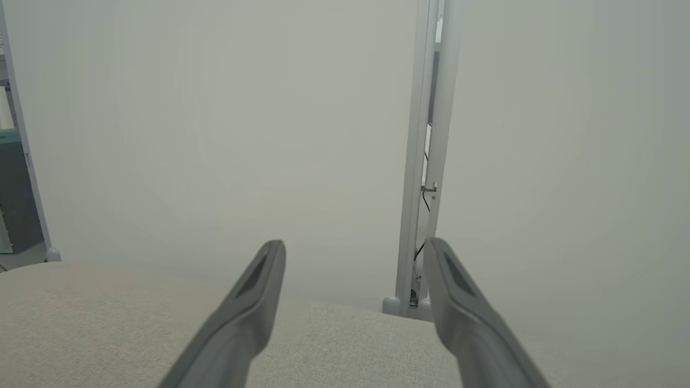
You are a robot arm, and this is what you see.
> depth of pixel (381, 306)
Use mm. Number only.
737
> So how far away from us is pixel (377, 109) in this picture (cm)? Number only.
66.6
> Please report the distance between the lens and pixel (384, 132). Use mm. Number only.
672
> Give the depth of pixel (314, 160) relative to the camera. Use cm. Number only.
71.4
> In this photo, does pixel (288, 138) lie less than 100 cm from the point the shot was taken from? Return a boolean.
true
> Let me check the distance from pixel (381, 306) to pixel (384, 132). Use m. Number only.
0.371
